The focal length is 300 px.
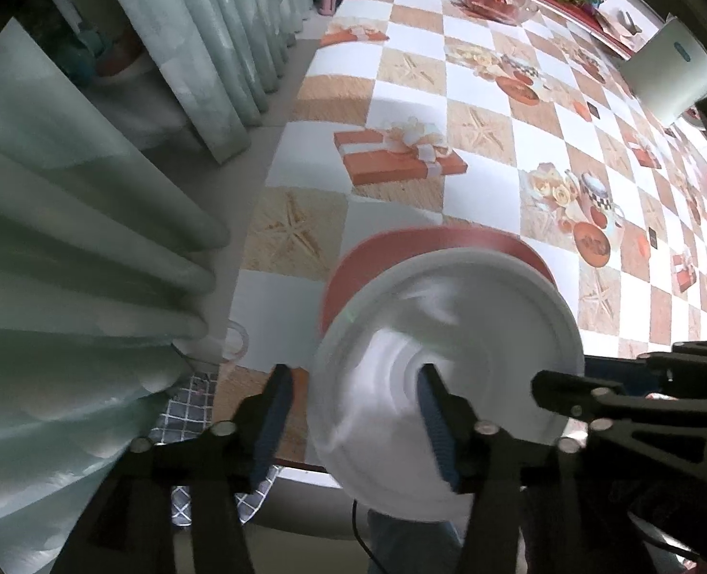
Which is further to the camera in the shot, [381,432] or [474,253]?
[381,432]

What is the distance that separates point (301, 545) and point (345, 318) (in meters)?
0.90

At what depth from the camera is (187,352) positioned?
26.76 inches

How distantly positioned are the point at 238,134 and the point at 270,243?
0.70m

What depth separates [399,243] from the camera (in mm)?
146

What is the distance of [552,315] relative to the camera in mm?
114

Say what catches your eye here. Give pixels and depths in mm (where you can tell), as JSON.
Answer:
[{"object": "white plate", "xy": [457, 333], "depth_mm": 148}, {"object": "table", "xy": [482, 194], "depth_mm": 196}, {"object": "red plate", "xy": [437, 243]}]

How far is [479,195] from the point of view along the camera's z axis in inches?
7.72

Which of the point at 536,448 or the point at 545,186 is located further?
the point at 545,186

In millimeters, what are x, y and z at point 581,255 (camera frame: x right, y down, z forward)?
(191, -28, 193)

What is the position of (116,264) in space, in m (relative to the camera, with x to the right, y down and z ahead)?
(-0.374, -0.039, 0.354)

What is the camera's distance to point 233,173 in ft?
2.50

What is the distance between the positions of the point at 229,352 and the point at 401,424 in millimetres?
111

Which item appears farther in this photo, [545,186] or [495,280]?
[545,186]

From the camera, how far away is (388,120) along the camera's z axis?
0.20 metres

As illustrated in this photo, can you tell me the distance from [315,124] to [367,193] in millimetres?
72

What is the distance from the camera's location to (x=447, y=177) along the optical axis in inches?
7.76

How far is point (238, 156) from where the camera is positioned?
772 mm
